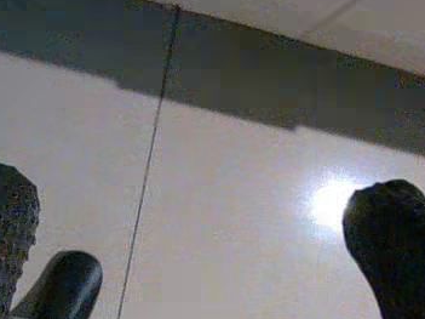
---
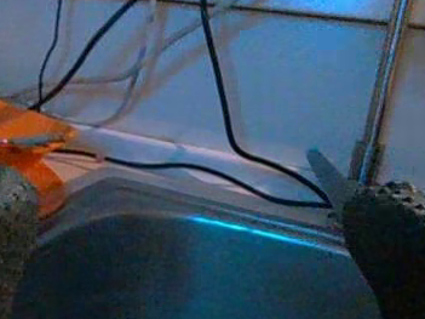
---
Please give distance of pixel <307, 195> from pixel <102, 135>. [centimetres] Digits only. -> 25.1
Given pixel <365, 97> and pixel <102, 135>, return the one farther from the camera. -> pixel <102, 135>
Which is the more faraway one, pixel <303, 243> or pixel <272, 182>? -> pixel <272, 182>
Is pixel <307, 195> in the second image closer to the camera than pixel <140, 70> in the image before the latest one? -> yes
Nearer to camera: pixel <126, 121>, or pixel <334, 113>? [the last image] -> pixel <334, 113>
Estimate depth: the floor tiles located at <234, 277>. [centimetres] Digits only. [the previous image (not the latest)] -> 67.7
